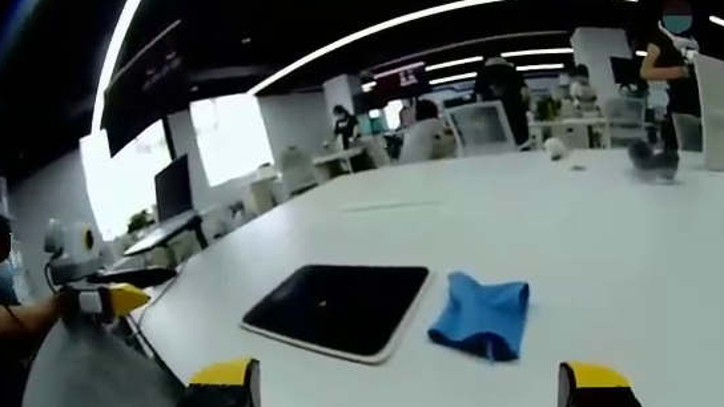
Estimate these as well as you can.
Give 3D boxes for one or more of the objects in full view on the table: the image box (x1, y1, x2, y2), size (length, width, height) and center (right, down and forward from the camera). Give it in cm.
blue cloth: [429, 271, 530, 360]; [8.4, 8.2, 2.5]; [10.7, 10.1, 22.4] cm

